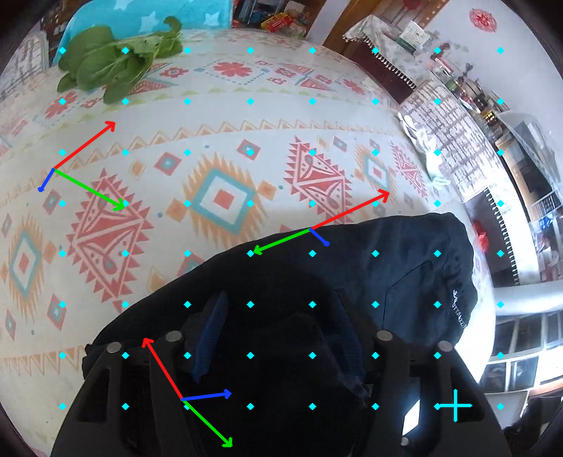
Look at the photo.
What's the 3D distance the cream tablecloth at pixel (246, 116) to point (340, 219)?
14.0 centimeters

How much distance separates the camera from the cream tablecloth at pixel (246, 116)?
19.7 centimeters

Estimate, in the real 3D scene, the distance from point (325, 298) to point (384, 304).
6.0 centimeters

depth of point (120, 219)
12.1 centimeters

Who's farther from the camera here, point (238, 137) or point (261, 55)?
point (261, 55)

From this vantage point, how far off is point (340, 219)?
18.9 centimeters

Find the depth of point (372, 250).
15.7 centimeters

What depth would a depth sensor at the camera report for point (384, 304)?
15.3 centimeters

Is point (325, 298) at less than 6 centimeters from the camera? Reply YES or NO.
NO

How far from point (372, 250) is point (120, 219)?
18.8 centimeters

